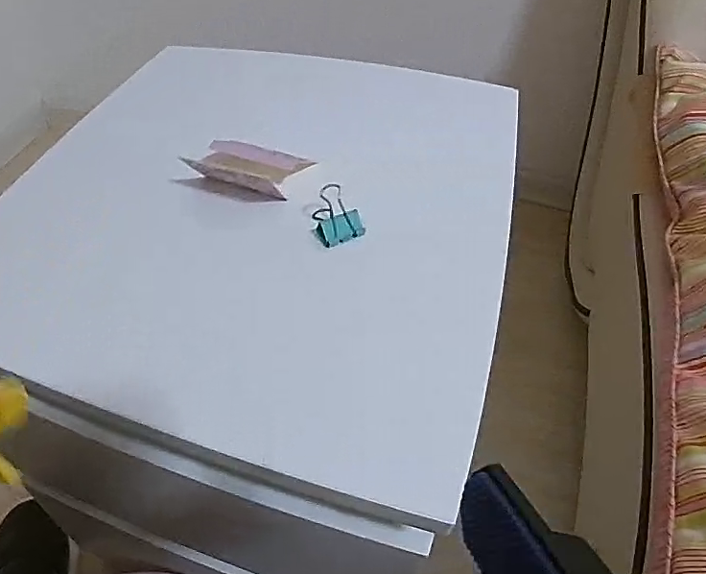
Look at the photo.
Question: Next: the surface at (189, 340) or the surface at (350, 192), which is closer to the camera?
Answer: the surface at (189, 340)

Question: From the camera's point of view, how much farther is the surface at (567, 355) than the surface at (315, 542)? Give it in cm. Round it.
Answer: about 60 centimetres

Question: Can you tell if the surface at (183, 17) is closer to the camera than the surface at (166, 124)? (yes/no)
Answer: no

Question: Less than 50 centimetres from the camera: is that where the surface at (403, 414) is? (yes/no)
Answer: yes

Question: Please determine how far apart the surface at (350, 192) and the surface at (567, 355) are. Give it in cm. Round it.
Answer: about 64 centimetres

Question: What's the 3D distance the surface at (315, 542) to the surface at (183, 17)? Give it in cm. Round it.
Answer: about 110 centimetres

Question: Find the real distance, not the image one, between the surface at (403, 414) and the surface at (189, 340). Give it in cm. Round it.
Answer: about 11 centimetres

